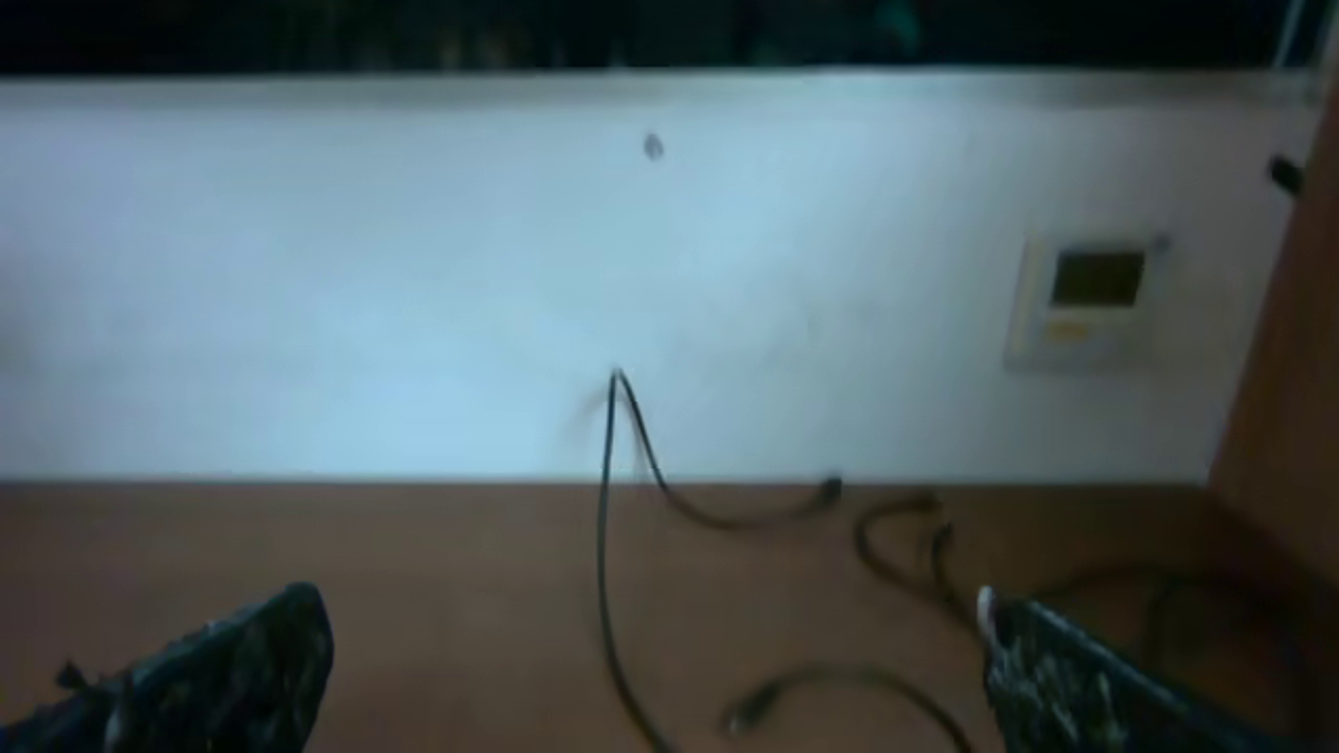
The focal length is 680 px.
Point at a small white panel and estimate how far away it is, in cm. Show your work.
Position in the image: (1088, 293)
Endpoints: (1015, 301), (1151, 301)
Size in the image = 1151 - 1015 = 136 px
Physical size ~ 12.9 cm
Depth = focal length * physical size / size in the image = 680 * 12.9 / 136 = 64.5 cm
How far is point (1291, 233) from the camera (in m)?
0.616
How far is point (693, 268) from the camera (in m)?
0.638
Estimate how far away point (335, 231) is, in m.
0.630
